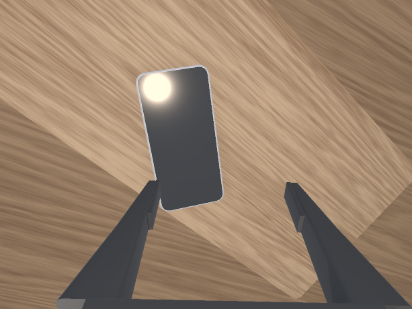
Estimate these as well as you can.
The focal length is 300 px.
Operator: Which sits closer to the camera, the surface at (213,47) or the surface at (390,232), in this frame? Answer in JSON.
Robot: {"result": "surface at (213,47)"}
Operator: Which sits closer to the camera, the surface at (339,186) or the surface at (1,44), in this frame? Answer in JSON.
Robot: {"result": "surface at (1,44)"}
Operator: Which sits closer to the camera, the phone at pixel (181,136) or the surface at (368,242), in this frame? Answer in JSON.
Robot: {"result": "phone at pixel (181,136)"}
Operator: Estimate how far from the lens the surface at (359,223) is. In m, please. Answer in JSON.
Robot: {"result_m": 0.413}
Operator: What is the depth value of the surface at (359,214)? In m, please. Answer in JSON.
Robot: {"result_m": 0.409}
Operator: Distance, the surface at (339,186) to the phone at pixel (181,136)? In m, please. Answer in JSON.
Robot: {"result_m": 0.221}
